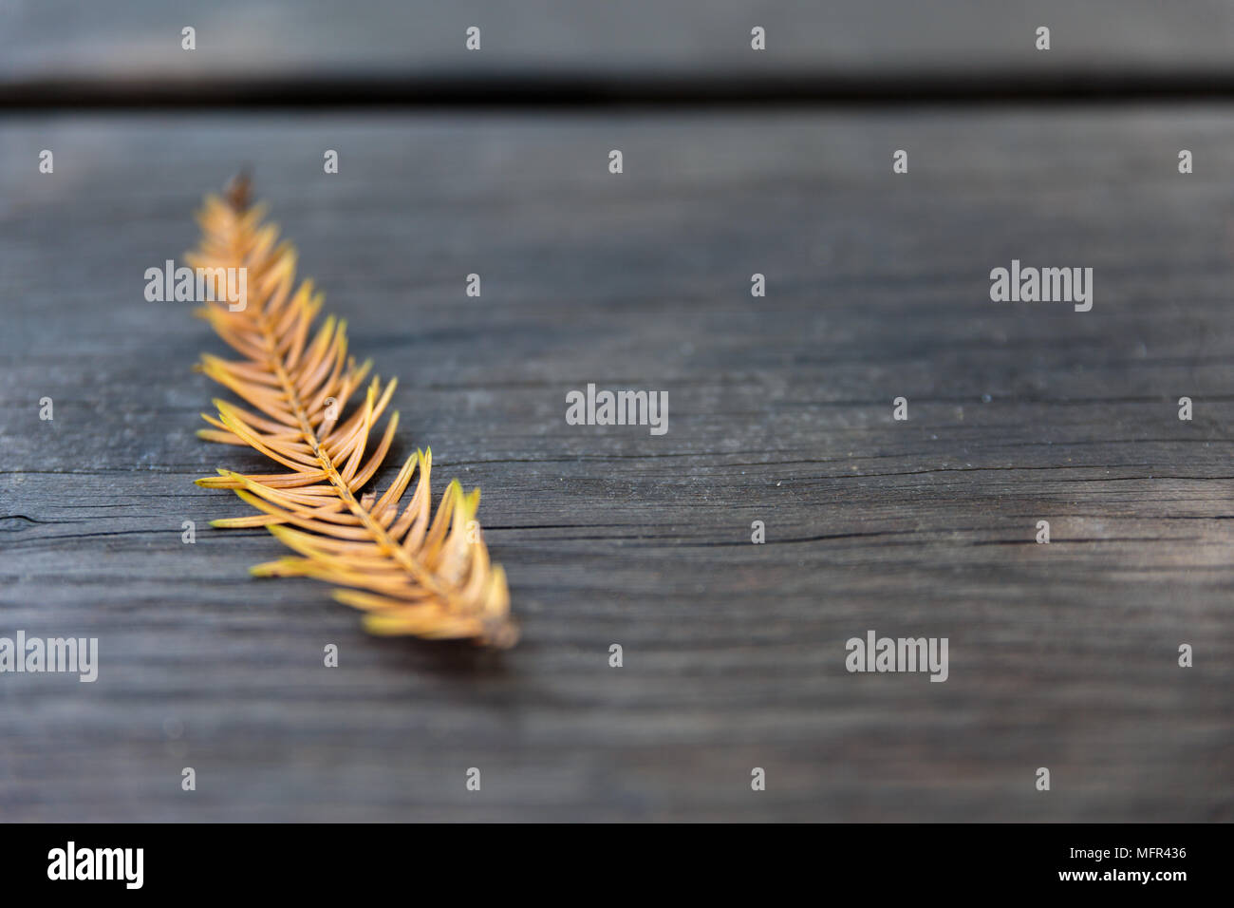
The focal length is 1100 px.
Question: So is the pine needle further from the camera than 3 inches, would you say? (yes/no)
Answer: yes

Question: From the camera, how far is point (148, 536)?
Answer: 5.7 inches

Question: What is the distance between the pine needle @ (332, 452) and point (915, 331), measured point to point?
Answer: 3.6 inches

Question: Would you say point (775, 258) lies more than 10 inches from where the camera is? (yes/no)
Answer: no

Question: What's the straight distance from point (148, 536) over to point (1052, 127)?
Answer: 7.1 inches

